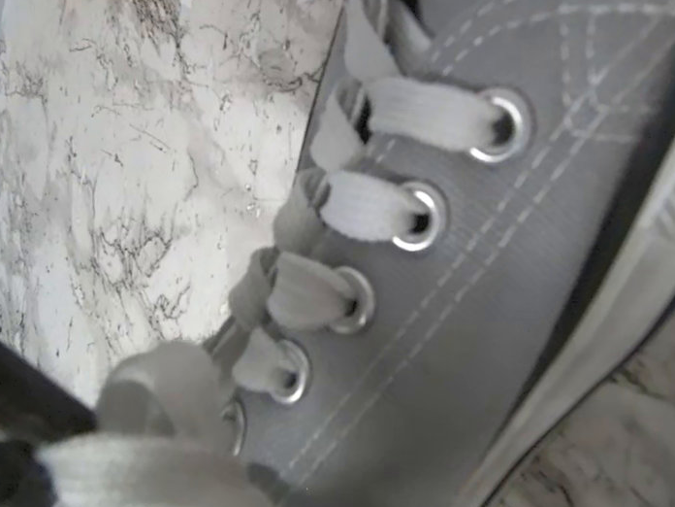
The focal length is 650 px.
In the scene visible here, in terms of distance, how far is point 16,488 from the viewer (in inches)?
3.04

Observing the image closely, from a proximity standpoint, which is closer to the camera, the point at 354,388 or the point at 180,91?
the point at 354,388

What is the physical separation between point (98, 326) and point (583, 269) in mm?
264

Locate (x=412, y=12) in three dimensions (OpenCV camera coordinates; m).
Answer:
(0.012, -0.037, 0.104)

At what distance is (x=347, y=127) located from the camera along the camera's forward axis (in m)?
0.11

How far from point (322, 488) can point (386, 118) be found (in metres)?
0.05

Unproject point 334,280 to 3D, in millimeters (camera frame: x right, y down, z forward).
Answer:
(-1, 4, 99)

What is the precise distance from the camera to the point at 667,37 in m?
0.08

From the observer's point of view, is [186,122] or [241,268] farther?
[186,122]

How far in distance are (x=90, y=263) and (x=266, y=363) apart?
9.57 inches

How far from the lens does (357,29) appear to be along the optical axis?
0.11m

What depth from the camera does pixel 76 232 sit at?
1.136ft

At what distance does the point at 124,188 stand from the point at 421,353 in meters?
0.23

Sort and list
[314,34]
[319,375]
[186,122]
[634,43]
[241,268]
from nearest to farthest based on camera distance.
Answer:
[634,43] < [319,375] < [314,34] < [241,268] < [186,122]

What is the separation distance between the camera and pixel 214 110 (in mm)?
237

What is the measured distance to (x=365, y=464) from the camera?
100 mm

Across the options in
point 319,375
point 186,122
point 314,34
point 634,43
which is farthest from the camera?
point 186,122

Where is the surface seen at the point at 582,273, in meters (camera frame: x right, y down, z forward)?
(0.033, 0.002, 0.090)

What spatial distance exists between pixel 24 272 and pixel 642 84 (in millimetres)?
410

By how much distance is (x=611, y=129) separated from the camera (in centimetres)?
8.4

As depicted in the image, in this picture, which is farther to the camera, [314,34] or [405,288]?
[314,34]

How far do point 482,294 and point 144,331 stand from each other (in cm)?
20.5

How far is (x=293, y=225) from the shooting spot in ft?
0.36
